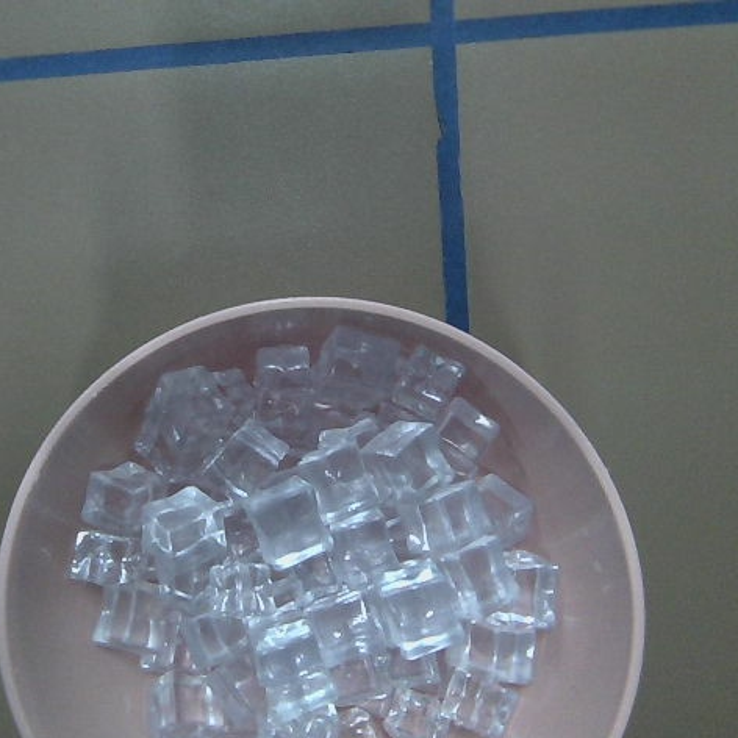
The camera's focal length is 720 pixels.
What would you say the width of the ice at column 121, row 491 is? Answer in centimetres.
about 2.2 cm

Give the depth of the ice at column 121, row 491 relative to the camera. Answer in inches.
about 10.6 in

